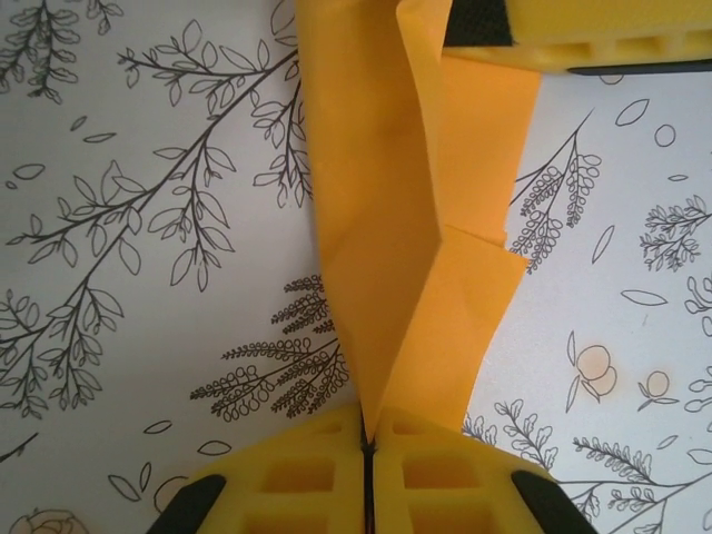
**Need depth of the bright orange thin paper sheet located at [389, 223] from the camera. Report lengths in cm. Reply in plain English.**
Seen from the camera, the bright orange thin paper sheet located at [389, 223] lies at a depth of 9.4 cm.

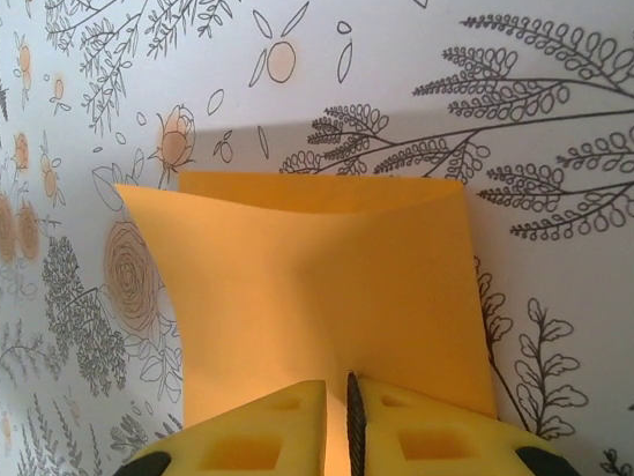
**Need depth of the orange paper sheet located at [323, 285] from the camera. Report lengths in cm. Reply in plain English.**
Seen from the camera, the orange paper sheet located at [323, 285] lies at a depth of 9.4 cm.

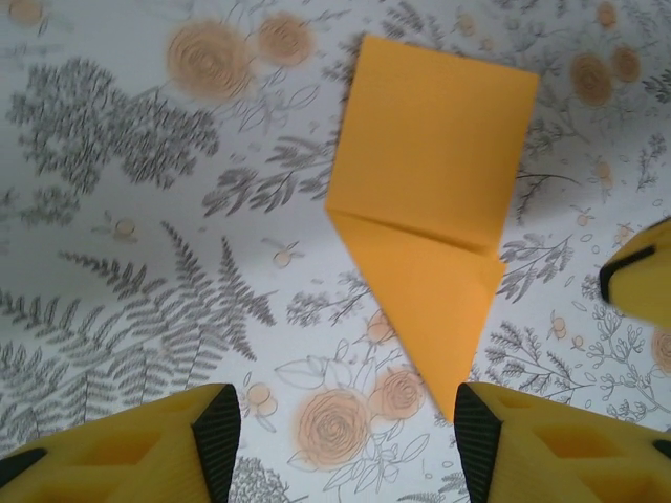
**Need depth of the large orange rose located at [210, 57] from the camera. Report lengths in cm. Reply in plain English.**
Seen from the camera, the large orange rose located at [210, 57] lies at a depth of 20.2 cm.

